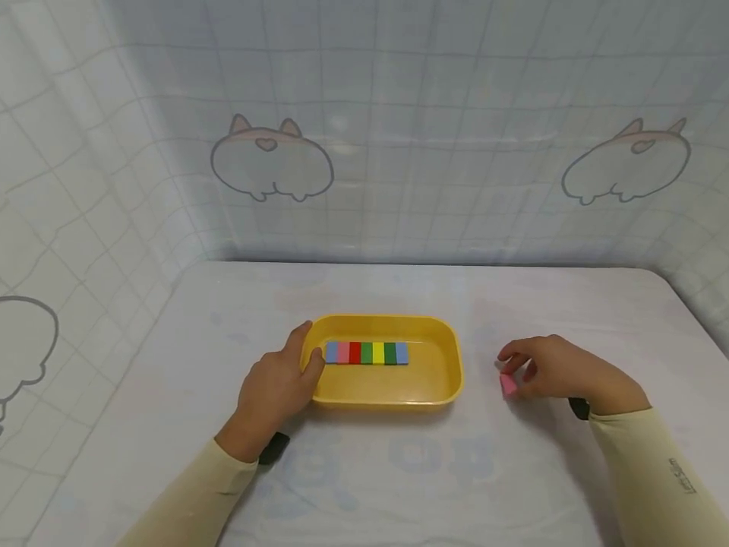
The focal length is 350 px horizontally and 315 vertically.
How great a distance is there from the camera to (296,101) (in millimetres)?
511

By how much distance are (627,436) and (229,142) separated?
0.690 metres

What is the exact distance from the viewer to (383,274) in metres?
0.755

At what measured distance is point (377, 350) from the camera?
60.0cm

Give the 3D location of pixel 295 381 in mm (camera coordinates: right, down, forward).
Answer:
(-91, 158, 466)

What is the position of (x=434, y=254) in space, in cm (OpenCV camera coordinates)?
(15.3, -4.6, 77.4)

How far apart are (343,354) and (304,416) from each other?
12.1cm

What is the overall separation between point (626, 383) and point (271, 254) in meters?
0.662

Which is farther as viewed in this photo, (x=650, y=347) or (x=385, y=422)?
(x=650, y=347)

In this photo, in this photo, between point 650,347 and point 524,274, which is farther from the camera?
point 524,274

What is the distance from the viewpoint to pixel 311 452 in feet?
1.611

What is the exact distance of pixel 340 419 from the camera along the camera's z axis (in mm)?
524

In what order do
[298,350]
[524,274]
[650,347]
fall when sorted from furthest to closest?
[524,274]
[650,347]
[298,350]

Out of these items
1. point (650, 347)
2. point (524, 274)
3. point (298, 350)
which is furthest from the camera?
point (524, 274)

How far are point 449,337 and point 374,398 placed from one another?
15.6cm

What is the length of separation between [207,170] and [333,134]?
0.238 m

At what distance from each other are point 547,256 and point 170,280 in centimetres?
79.5

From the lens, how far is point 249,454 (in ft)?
1.352

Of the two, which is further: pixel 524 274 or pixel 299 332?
pixel 524 274

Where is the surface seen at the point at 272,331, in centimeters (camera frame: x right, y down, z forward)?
(-16.9, 11.8, 64.8)

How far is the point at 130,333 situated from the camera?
1.898 ft

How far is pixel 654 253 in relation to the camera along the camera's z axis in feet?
2.415

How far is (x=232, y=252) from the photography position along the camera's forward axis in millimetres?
799
